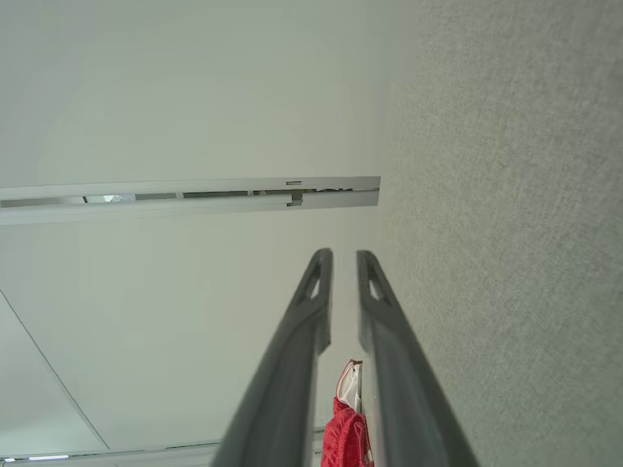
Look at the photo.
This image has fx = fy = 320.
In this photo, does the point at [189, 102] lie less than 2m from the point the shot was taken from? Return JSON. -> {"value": true}
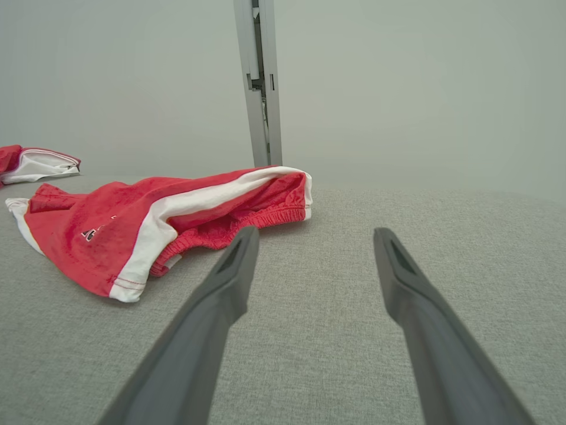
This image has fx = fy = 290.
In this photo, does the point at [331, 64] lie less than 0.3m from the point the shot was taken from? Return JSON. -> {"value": false}
